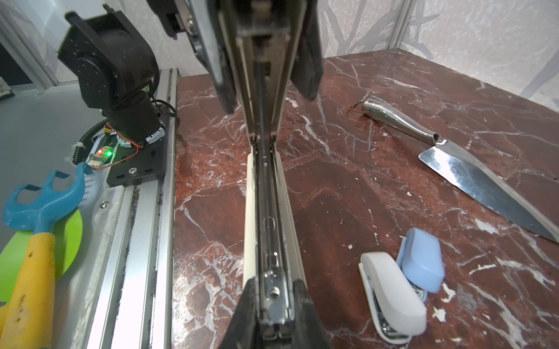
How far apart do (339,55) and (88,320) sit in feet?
2.685

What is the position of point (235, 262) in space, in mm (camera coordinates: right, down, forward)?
(-37, 82, 200)

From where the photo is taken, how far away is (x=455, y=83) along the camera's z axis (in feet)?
1.543

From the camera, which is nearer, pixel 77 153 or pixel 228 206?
pixel 228 206

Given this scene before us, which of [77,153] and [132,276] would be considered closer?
[132,276]

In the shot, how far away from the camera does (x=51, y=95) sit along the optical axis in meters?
0.453

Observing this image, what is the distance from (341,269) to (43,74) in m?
0.741

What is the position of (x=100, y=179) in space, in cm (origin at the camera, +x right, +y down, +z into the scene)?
(-24.0, 0.5, 27.4)

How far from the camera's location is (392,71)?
0.528m

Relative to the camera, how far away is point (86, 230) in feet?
0.727

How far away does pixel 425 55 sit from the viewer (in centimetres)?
62.0

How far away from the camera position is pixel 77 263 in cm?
19.8

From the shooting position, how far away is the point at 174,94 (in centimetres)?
45.0

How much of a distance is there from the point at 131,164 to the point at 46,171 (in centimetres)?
13.4

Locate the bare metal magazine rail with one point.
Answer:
(269, 211)

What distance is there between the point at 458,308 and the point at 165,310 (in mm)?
257

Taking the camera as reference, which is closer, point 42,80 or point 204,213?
point 204,213

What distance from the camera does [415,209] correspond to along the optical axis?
239mm
